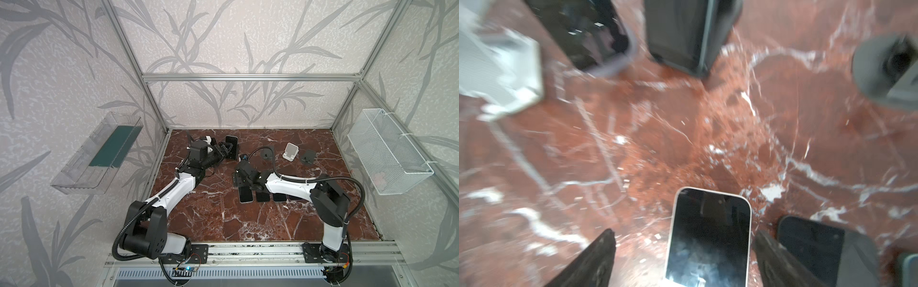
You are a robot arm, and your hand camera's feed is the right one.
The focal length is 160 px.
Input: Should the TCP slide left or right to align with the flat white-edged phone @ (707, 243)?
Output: right
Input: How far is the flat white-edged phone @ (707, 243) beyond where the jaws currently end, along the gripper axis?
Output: 1.3 in
